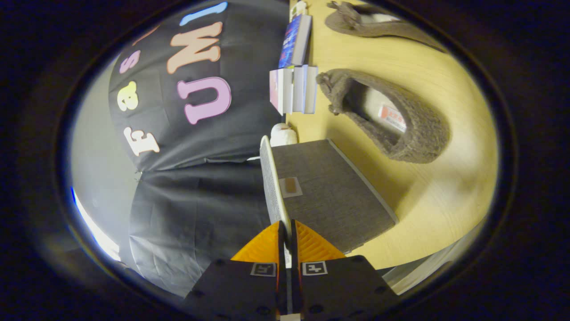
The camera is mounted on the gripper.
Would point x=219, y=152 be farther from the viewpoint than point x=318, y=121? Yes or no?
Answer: Yes.
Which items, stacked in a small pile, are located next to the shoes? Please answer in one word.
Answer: Books
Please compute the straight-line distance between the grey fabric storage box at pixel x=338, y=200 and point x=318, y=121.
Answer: Around 29.7 cm.
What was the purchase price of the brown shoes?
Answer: Cannot be determined from the photo.
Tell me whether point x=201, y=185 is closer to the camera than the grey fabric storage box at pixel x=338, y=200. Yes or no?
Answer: No.
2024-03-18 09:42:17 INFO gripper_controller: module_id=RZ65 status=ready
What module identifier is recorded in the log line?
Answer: The recorded module identifier is RZ65.
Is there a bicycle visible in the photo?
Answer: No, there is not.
